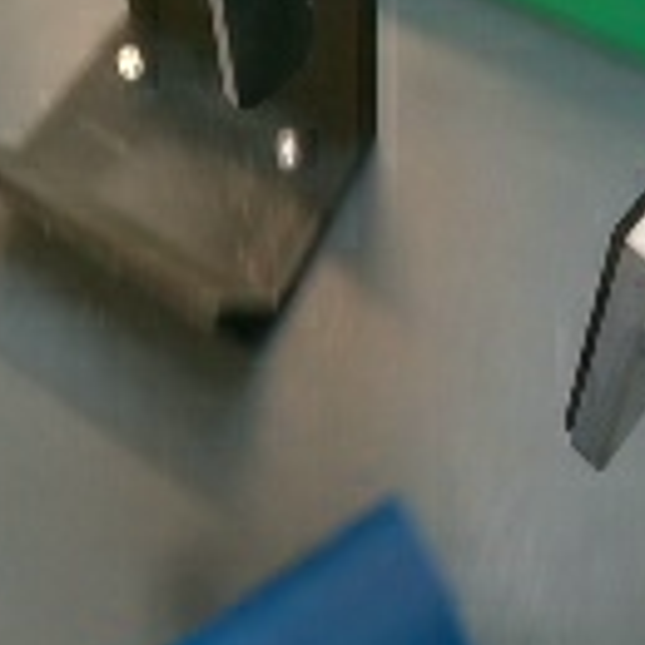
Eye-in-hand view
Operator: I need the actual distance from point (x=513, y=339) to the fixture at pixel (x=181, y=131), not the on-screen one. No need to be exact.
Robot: 0.14 metres
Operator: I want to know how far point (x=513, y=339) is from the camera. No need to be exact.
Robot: 0.27 metres
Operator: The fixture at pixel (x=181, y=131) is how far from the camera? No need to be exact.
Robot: 0.31 metres
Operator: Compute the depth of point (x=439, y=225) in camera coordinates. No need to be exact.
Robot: 0.29 metres
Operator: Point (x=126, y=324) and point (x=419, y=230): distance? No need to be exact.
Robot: 0.11 metres
